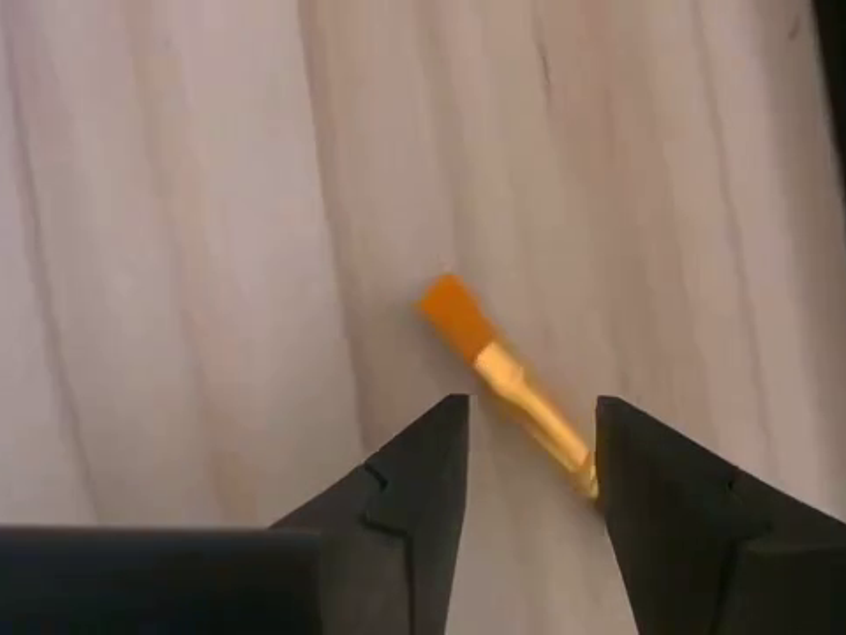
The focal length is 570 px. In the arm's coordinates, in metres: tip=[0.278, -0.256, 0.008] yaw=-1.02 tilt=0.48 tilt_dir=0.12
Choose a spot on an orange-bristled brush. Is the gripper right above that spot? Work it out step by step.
Orange-bristled brush: pixel (501, 376)
Going straight down, the gripper lands at: (519, 410)
Offset right in the picture ≈ -0.004 m
Offset up in the picture ≈ 0.008 m
Picture right, in the arm's axes = (cos(yaw), sin(yaw)) = (cos(-1.02), sin(-1.02)) = (0.523, -0.852)
Picture up, in the arm's axes = (-sin(yaw), cos(yaw)) = (0.852, 0.523)
Move = offset right × picture right + offset up × picture up = -0.004 × (0.523, -0.852) + 0.008 × (0.852, 0.523) = (0.005, 0.008) m
Target = tip + move = (0.278, -0.256) + (0.005, 0.008) = (0.283, -0.248) m
Length of the move = √(0.005² + 0.008²) = 0.009 m
Lined up (within 0.02 m)? 0.009 < 0.02, so yes
